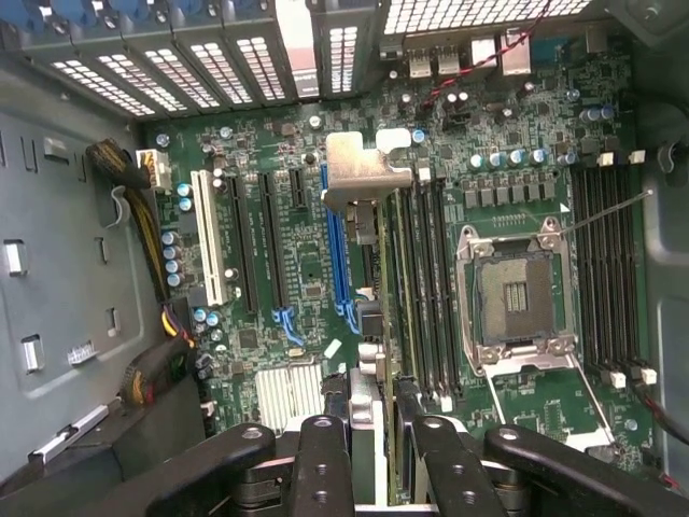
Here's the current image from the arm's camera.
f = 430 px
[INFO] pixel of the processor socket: (517,296)
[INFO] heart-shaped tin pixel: Not visible
